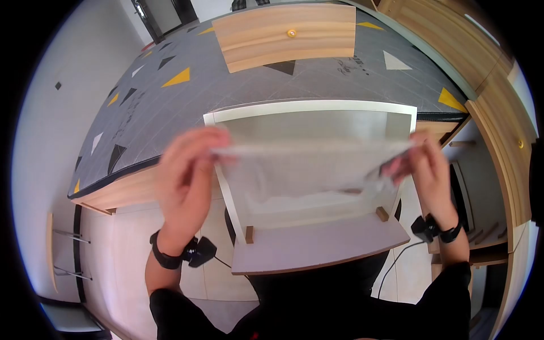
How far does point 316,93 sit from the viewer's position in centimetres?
34.5

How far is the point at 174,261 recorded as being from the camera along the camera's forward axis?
7.78 inches

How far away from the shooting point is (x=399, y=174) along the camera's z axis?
20.6cm

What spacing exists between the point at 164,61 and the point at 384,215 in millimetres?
1165

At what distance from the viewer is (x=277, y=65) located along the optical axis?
1.377 ft

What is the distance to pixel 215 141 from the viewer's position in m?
0.139

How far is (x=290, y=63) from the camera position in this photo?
0.415 meters

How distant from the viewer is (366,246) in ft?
1.022

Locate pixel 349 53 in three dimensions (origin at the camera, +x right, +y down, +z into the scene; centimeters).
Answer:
(22.3, -40.3, 39.8)

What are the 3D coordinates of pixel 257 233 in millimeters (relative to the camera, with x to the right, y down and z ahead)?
(-45, 113, 375)

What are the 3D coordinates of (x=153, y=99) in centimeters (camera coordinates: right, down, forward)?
(-45.4, -30.2, 46.2)

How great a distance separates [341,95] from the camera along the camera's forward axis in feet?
1.102

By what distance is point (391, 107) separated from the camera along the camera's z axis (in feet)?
0.740

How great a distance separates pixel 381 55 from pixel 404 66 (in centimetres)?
9.1
